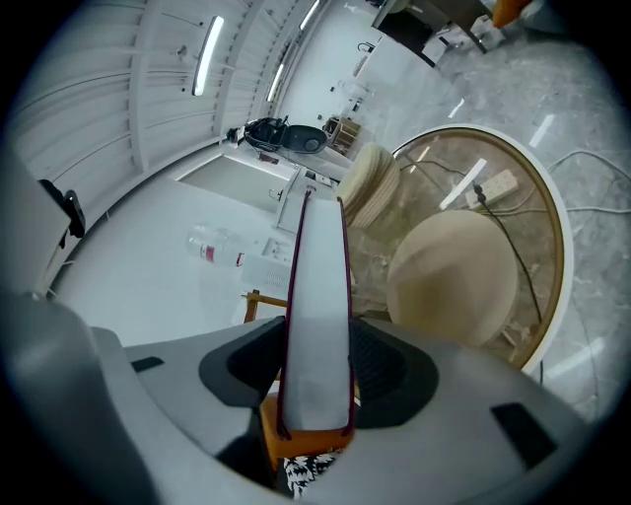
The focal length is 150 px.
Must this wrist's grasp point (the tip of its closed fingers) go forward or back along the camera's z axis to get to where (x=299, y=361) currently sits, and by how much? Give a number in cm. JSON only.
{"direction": "back", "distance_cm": 2.5}

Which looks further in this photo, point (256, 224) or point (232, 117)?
point (232, 117)

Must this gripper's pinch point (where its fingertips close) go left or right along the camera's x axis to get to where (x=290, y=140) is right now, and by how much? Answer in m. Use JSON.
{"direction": "left", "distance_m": 0.281}

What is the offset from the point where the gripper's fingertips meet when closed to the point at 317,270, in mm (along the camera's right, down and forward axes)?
(7, -36, 3)

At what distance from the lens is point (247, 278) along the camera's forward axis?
1.032 meters

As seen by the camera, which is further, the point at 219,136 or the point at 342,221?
the point at 219,136

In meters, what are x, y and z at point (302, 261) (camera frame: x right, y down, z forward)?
(-0.012, 0.011, 0.111)

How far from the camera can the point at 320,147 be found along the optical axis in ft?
4.567

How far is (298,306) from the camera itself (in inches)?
3.87

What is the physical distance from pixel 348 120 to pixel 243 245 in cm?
357.6

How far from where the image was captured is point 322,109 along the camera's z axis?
419.6 cm

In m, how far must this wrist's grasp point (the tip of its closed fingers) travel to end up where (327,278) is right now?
0.034

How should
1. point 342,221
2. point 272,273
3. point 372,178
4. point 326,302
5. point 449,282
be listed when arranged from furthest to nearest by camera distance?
point 272,273 > point 449,282 > point 372,178 > point 342,221 > point 326,302

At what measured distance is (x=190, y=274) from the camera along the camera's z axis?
1.063 meters

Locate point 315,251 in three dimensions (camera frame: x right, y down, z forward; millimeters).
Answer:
(-2, 3, 115)

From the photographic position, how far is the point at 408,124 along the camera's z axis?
1.078m

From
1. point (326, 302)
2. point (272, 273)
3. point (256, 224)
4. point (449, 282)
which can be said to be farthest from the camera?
point (256, 224)

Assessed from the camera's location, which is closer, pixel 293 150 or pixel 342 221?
pixel 342 221

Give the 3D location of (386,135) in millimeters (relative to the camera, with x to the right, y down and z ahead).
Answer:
(833, -1352, 1465)

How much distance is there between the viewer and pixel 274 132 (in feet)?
4.265

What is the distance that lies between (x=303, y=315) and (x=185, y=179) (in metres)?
3.193

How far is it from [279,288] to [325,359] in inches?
41.85

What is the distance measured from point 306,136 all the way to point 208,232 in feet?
4.246

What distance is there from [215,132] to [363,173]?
4.178 meters

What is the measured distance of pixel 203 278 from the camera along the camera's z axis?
3.605 feet

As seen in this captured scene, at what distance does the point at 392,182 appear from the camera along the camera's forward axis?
30.7 centimetres

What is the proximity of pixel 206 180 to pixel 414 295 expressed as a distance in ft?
10.249
